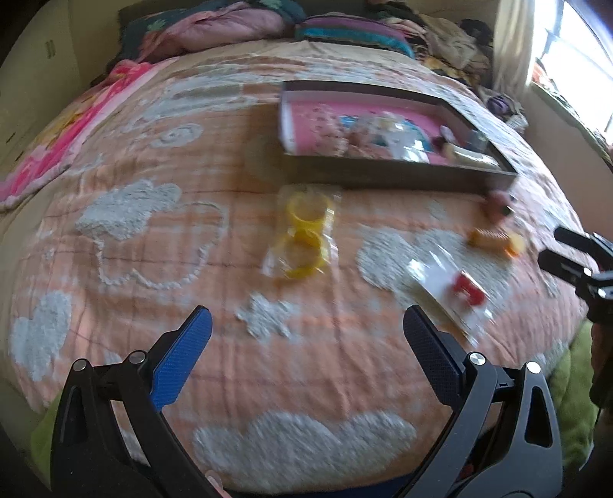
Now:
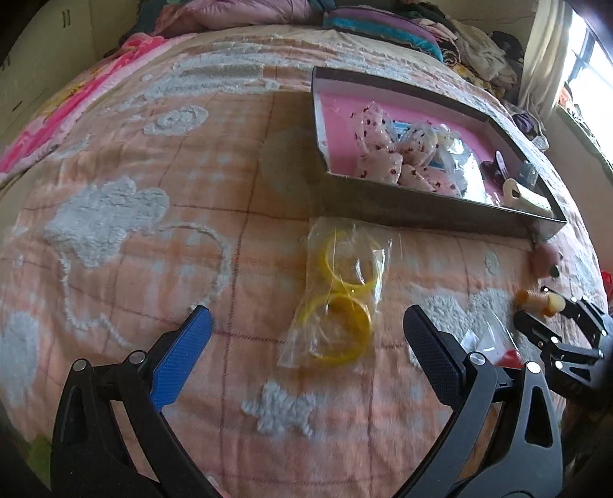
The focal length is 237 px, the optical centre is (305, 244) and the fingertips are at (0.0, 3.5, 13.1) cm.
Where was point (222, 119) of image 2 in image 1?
[213, 131]
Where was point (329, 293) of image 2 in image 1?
[293, 228]
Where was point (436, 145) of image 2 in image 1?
[377, 128]
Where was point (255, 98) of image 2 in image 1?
[237, 112]
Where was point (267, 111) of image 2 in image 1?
[247, 122]
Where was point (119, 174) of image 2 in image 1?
[136, 179]
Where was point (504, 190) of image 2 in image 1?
[444, 153]
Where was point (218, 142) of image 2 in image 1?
[212, 148]
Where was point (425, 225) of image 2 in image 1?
[369, 185]
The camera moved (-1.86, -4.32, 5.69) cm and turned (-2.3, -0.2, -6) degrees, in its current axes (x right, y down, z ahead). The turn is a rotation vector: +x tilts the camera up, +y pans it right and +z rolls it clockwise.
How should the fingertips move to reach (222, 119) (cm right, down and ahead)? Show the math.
Same point in image 1: (213, 131)
Lens distortion: too large to triangulate
Depth ≈ 20.5 cm
Right of the camera ≈ -8.4 cm
Down from the camera ≈ -12.6 cm
Offset = (right, down, depth) − fingertips = (-8.4, -12.6, 20.5) − (0.0, 3.5, 13.1) = (-8.4, -16.1, 7.4) cm
Between the fingers? no
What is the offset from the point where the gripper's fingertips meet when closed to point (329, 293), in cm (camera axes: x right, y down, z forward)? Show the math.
Same point in image 1: (293, 228)
Lens distortion: small
With the camera's turn undone = (293, 228) rotated by (2.3, 0.2, 6) degrees = (296, 217)
Disparity in y = 217 − 293 = -76 px
Pixels from centre = 217 − 244 = -27 px
Depth = (focal length × move down − pixels from centre × move ahead) / disparity = (237 × (-4.32) − (-27) × 5.69) / (-76) = (-1023.84 − (-153.63)) / (-76) = -870.21 / (-76) = 11.5 cm
Right of the camera = (x − centre x) × depth / focal length = (329 − 305) × 11.5 / 237 = 1.2 cm
Down from the camera = (y − centre y) × depth / focal length = (293 − 244) × 11.5 / 237 = 2.4 cm
Offset = (right, down, depth) − fingertips = (1.2, 2.4, 11.5) − (0.0, 3.5, 13.1) = (1.2, -1.1, -1.6) cm
Between the fingers? maybe
